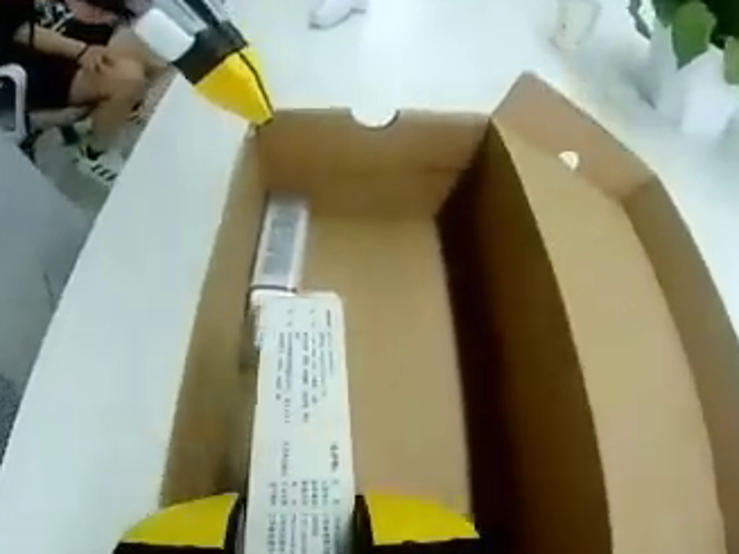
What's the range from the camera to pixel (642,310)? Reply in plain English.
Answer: Looks like 258 millimeters.
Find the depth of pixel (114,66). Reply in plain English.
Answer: Depth: 1030 millimeters.
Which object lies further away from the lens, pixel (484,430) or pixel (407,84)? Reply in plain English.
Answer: It would be pixel (407,84).
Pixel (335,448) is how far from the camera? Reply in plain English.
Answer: Its depth is about 114 millimeters.
